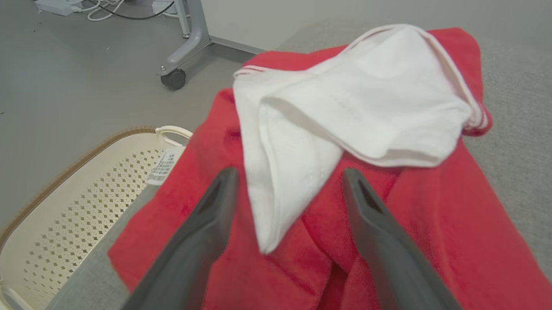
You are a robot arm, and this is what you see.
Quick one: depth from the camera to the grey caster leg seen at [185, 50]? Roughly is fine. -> 0.84 m.
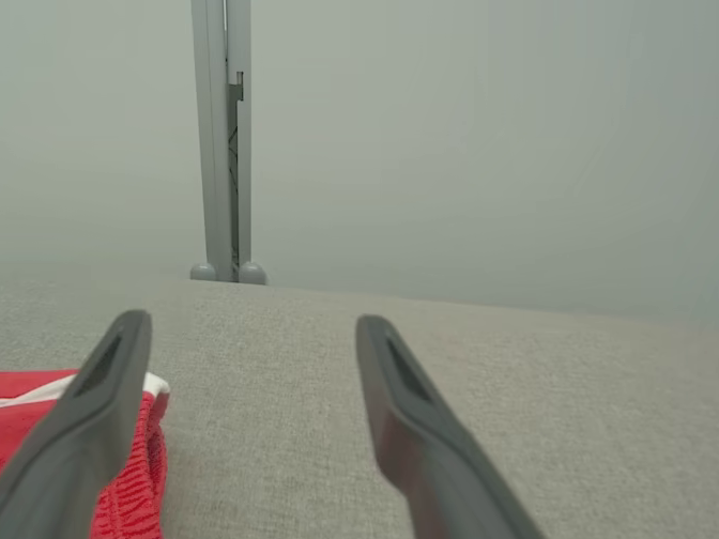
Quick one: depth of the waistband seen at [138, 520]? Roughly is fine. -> 0.16 m.
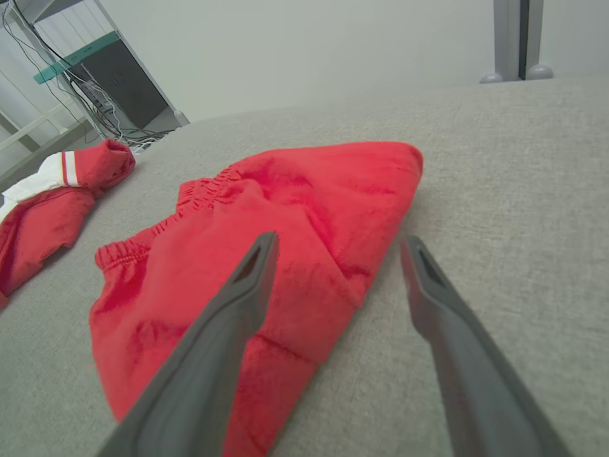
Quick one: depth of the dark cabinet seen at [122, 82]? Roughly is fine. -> 1.81 m.
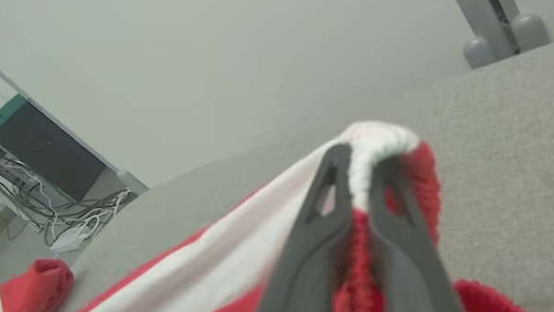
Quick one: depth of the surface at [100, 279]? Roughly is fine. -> 0.48 m.
